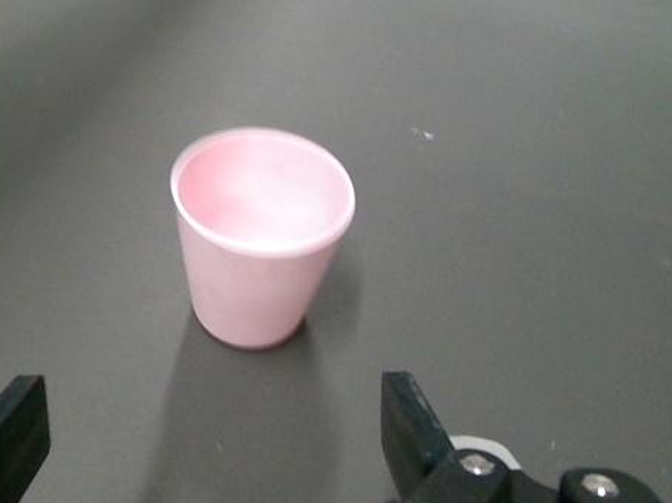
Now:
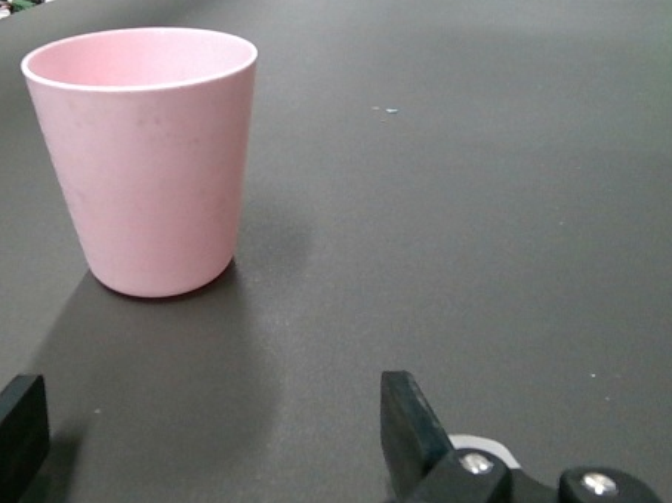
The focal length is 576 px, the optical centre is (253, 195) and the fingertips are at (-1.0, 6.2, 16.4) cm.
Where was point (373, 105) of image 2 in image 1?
[412, 126]
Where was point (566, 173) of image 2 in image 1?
[567, 236]
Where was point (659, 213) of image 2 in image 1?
[631, 289]
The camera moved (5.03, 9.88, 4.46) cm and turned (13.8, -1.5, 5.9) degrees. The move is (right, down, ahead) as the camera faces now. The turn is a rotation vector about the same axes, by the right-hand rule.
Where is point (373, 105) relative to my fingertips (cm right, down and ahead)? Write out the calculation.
Same point in image 1: (412, 126)
Lens distortion: small
Corrected for the turn = (412, 126) rotated by (-13.8, 1.5, -5.9) degrees = (427, 248)
Disparity in y = 248 - 105 = 143 px
Pixels from centre = 248 - 195 = 53 px
Depth = (focal length * move down - pixels from centre * move ahead) / disparity = (576 * 9.88 - 53 * 4.46) / 143 = (5690.88 - 236.38) / 143 = 5454.5 / 143 = 38.1 cm
Right of the camera = (x - centre x) * depth / focal length = (373 - 253) * 38.1 / 576 = 7.9 cm
Down from the camera = (y - centre y) * depth / focal length = (105 - 195) * 38.1 / 576 = -6.0 cm
Offset = (right, down, depth) - fingertips = (7.9, -6.0, 38.1) - (-1.0, 6.2, 16.4) = (8.9, -12.2, 21.7) cm
Between the fingers? no
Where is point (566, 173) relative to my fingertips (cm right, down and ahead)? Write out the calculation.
Same point in image 1: (567, 236)
Lens distortion: small
Corrected for the turn = (567, 236) rotated by (-13.8, 1.5, -5.9) degrees = (610, 346)
Disparity in y = 346 - 173 = 173 px
Pixels from centre = 346 - 195 = 151 px
Depth = (focal length * move down - pixels from centre * move ahead) / disparity = (576 * 9.88 - 151 * 4.46) / 173 = (5690.88 - 673.46) / 173 = 5017.42 / 173 = 29.0 cm
Right of the camera = (x - centre x) * depth / focal length = (566 - 253) * 29.0 / 576 = 15.8 cm
Down from the camera = (y - centre y) * depth / focal length = (173 - 195) * 29.0 / 576 = -1.1 cm
Offset = (right, down, depth) - fingertips = (15.8, -1.1, 29.0) - (-1.0, 6.2, 16.4) = (16.8, -7.3, 12.6) cm
Between the fingers? no
